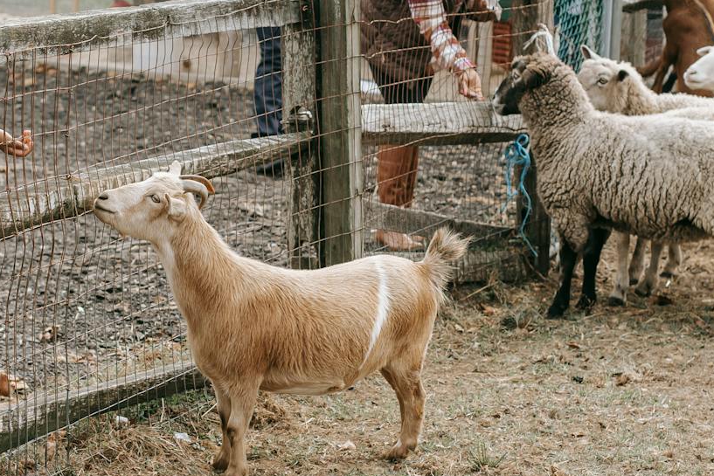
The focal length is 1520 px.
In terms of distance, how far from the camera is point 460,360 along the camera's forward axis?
6318 mm

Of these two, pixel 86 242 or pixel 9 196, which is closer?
pixel 9 196

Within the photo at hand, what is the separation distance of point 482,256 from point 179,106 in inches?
184

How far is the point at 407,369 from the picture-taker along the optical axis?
514 centimetres

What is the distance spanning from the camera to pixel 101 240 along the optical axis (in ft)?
25.8

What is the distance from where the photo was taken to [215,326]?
4.79 metres

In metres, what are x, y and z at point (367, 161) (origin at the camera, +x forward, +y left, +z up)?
(6.38, -0.04, 0.32)

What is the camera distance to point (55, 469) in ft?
15.9

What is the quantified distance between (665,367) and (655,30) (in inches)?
271

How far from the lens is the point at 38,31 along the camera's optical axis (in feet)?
14.9

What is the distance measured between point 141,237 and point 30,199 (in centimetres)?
37

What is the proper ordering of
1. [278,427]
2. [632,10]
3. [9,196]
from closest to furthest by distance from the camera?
[9,196]
[278,427]
[632,10]

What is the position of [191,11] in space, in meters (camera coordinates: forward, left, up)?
(5.29, 0.58, 0.79)

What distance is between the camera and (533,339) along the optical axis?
6648 mm

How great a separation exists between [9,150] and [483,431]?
2.16 meters

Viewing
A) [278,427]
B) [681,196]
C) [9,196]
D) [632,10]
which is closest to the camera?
[9,196]

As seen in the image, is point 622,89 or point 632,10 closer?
point 622,89

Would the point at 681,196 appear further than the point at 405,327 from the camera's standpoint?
Yes

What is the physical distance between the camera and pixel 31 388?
5413 millimetres

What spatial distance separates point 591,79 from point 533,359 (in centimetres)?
166

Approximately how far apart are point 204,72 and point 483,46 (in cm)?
233

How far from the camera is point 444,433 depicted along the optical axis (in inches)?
215

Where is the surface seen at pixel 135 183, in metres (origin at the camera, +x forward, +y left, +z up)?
(4.66, 0.68, 0.17)
